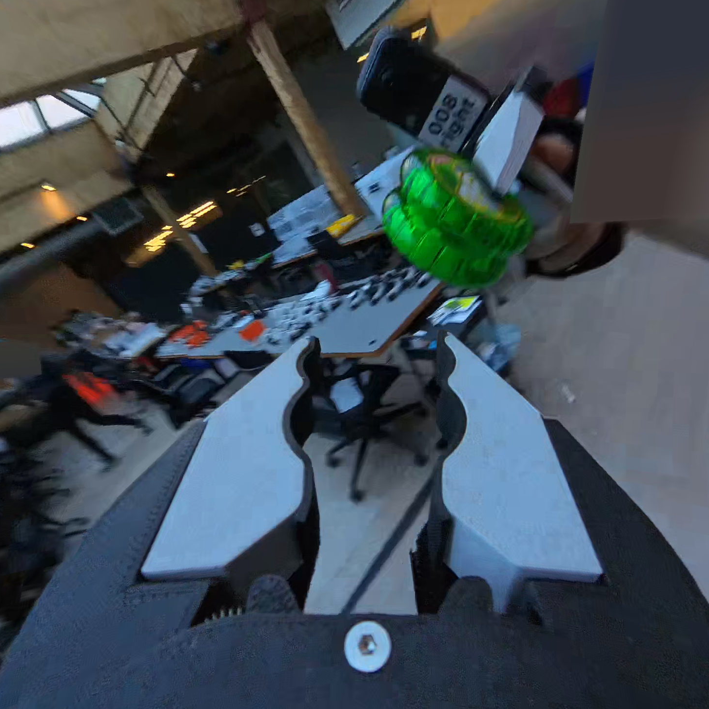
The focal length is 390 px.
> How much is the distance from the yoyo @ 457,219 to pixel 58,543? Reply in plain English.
The 3D distance between the yoyo @ 457,219 and pixel 58,543 comes to 302 centimetres.
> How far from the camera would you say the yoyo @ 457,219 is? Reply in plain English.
The yoyo @ 457,219 lies at roughly 13 centimetres from the camera.
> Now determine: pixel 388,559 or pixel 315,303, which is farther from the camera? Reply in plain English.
Between pixel 315,303 and pixel 388,559, the one that lies farther from the camera is pixel 315,303.
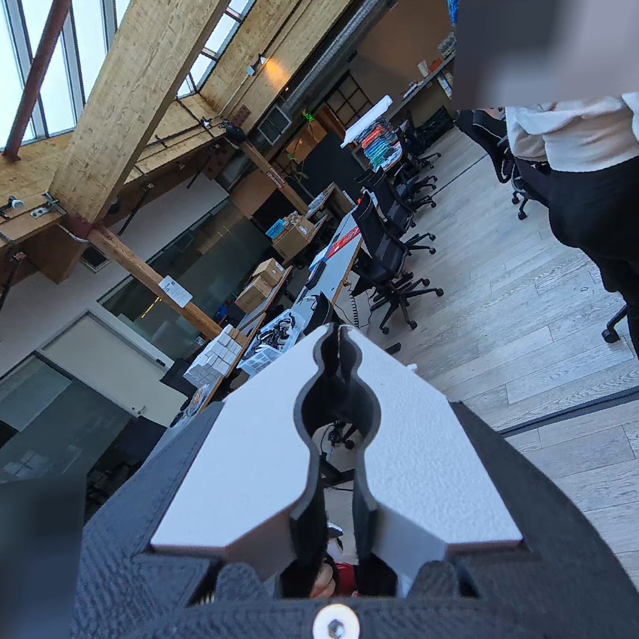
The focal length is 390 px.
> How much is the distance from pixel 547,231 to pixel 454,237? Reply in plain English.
The 3D distance between pixel 547,231 and pixel 454,237 comes to 133 centimetres.
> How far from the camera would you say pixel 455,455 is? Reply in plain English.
Pixel 455,455 lies at roughly 8 centimetres from the camera.
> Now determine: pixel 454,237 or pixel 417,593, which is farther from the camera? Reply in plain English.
Between pixel 417,593 and pixel 454,237, the one that lies farther from the camera is pixel 454,237.
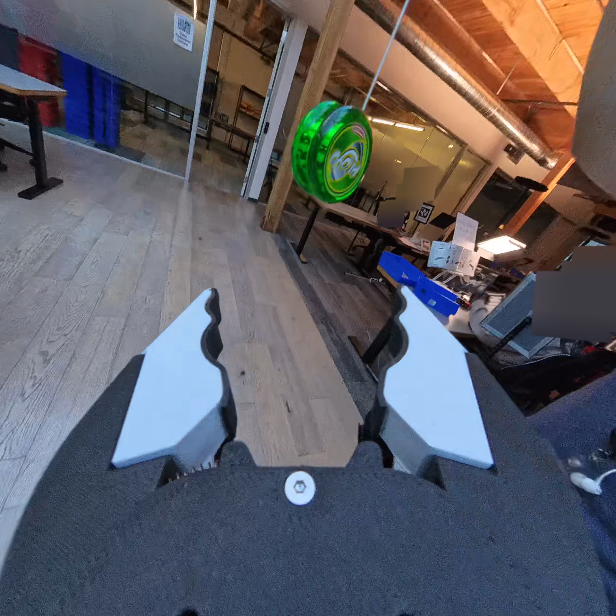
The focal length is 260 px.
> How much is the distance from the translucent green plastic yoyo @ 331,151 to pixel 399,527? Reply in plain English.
The 3D distance between the translucent green plastic yoyo @ 331,151 and pixel 399,527 comes to 17 centimetres.
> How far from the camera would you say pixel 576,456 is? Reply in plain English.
Pixel 576,456 lies at roughly 29 centimetres from the camera.
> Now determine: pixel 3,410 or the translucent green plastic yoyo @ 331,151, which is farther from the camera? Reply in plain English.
Between the translucent green plastic yoyo @ 331,151 and pixel 3,410, the one that lies farther from the camera is pixel 3,410.
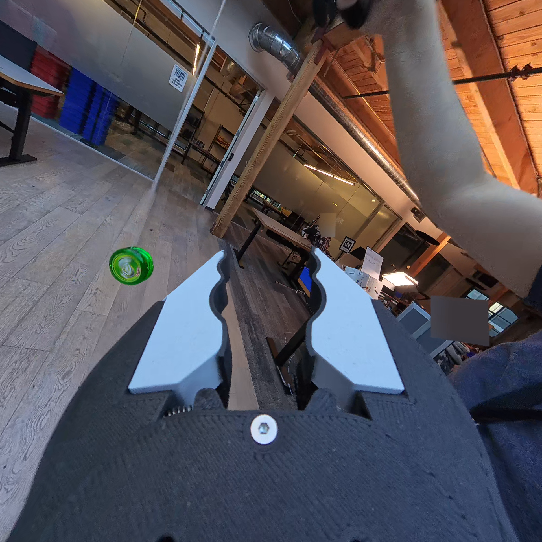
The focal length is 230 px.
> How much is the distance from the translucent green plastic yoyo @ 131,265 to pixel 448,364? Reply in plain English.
The 3D distance between the translucent green plastic yoyo @ 131,265 and pixel 448,364 comes to 170 centimetres.
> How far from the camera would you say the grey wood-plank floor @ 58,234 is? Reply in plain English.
The grey wood-plank floor @ 58,234 lies at roughly 173 centimetres from the camera.
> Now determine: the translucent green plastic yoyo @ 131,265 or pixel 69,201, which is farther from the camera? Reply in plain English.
Between pixel 69,201 and the translucent green plastic yoyo @ 131,265, the one that lies farther from the camera is pixel 69,201.
